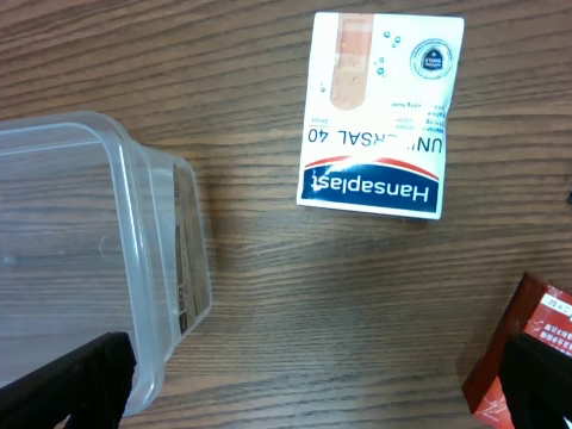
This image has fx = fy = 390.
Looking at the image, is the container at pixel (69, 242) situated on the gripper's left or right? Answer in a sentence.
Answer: The lateral correction needed for the container is to the left.
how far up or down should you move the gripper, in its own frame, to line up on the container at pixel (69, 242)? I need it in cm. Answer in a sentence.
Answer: The up/down offset of the container at pixel (69, 242) from the tool axis, in the end effector's frame, is 6.2 centimetres down.
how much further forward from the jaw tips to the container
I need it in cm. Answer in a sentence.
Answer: Only counting the approach direction, the container is forward of the fingertip plane by 16.8 centimetres.
